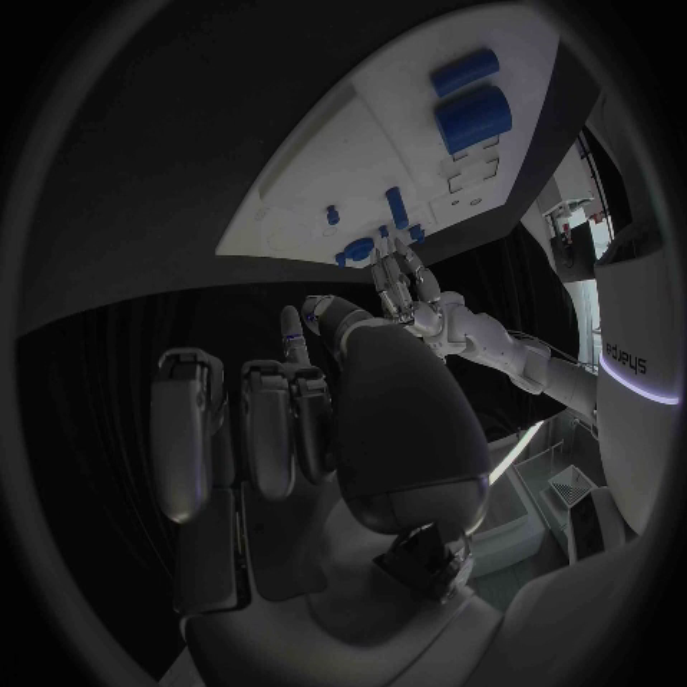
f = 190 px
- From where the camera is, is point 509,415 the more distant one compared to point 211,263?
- yes
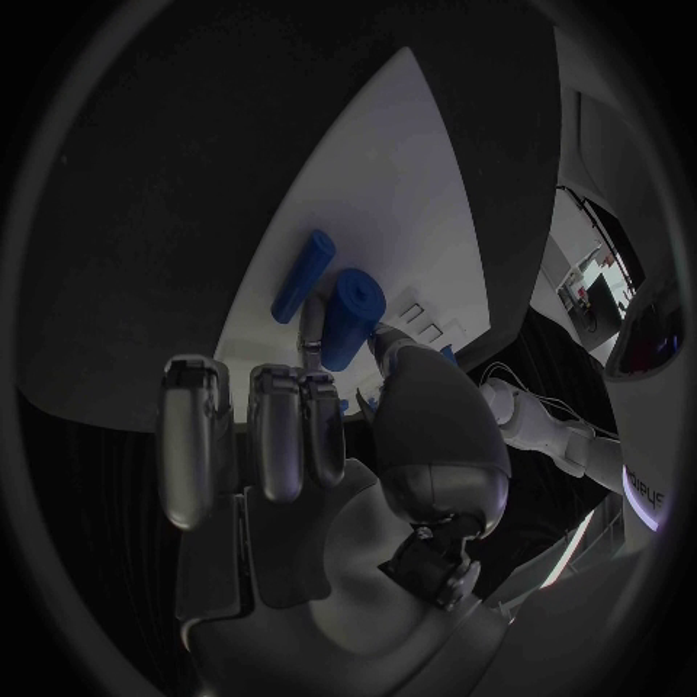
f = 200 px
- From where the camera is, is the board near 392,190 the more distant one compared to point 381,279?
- no
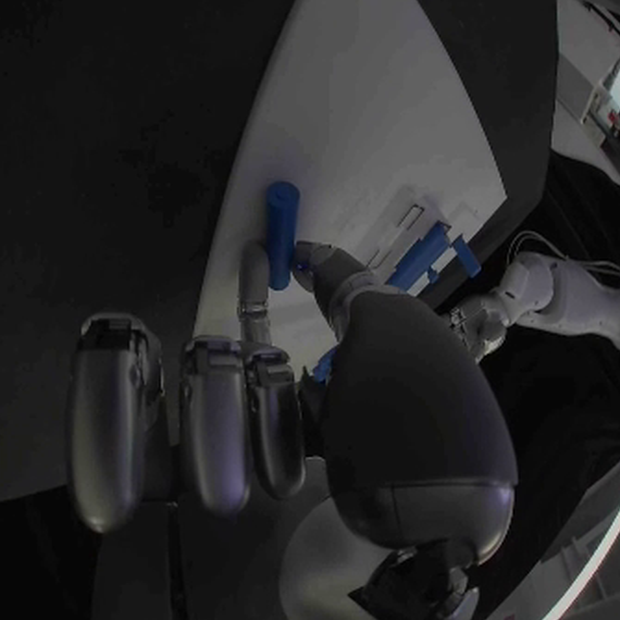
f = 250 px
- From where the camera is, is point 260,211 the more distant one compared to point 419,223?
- no
